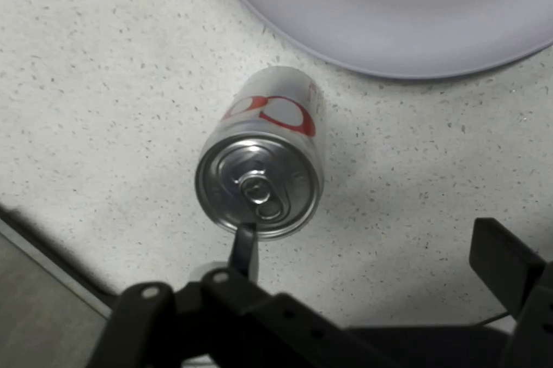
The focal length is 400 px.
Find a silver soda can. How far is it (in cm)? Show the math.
Position in the image: (258, 178)
Endpoints: (209, 135), (323, 165)
Span in the image = √((323 − 209)² + (165 − 135)²) = 118 px
True span ≈ 4.9 cm
Distance = focal length × true span / span in the image = 400 × 4.9 / 118 = 16.6 cm
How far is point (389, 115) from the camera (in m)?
0.255
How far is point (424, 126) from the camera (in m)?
0.257
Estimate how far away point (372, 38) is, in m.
0.223
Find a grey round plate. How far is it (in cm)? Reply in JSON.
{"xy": [392, 38], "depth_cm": 22.2}
